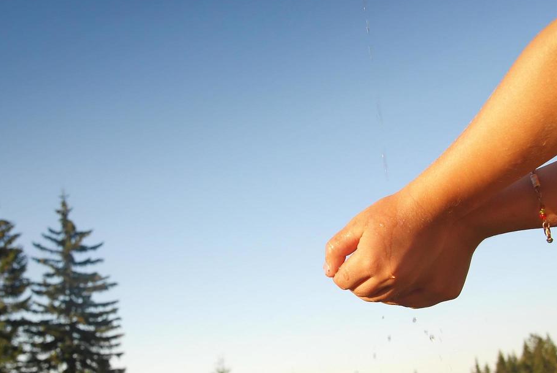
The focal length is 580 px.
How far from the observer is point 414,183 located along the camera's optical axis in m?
1.11

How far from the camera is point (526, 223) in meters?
1.24

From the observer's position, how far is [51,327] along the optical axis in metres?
26.2

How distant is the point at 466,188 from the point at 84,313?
29.2 meters

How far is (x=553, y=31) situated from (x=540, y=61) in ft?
0.14

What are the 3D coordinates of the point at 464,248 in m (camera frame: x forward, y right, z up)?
(1.26, 0.39, -0.13)

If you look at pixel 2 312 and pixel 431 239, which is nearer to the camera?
pixel 431 239

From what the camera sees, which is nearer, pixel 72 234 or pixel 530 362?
pixel 72 234

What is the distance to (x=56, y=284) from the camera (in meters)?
28.1

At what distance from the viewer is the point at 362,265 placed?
1.10 metres

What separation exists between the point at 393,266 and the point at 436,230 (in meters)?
0.11

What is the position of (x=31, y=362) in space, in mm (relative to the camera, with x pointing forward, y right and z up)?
(25090, -11071, -7872)

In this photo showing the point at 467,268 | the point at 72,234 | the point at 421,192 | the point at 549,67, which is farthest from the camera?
the point at 72,234

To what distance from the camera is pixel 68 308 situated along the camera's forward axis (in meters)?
27.7

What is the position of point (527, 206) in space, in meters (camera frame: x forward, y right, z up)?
(1.22, 0.50, -0.04)

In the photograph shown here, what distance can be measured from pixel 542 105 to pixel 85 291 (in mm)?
30062

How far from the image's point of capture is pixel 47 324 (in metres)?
26.3

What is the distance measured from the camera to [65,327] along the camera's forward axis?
26.6 meters

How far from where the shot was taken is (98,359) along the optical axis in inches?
1057

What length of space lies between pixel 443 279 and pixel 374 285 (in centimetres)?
20

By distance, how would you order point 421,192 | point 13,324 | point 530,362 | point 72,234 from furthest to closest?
point 530,362 > point 72,234 > point 13,324 > point 421,192

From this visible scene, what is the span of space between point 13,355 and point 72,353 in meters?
2.81

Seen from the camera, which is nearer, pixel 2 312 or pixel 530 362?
pixel 2 312
